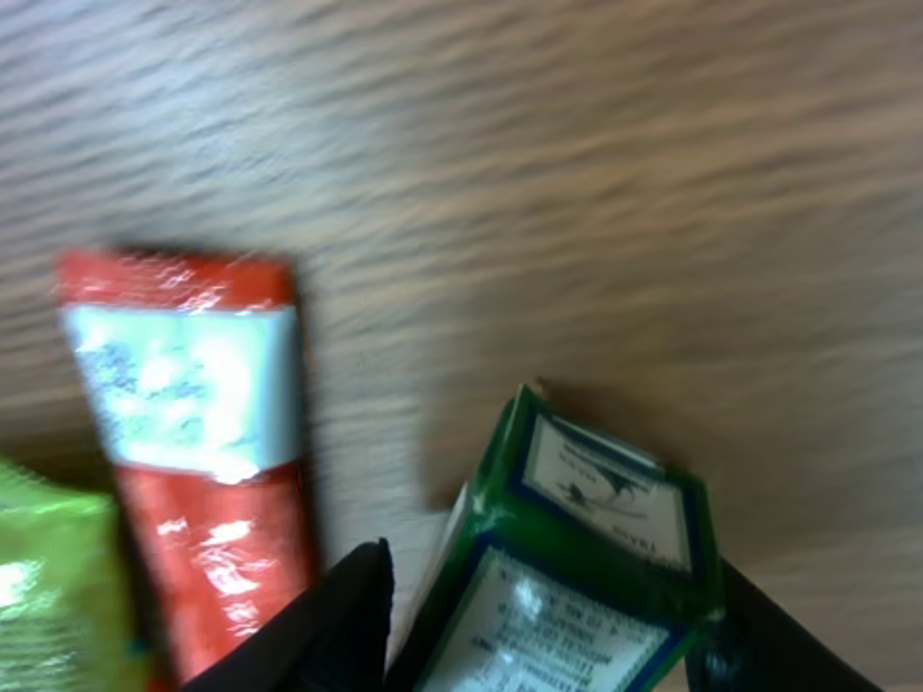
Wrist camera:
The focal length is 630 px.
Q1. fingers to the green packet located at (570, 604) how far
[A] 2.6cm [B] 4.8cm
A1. A

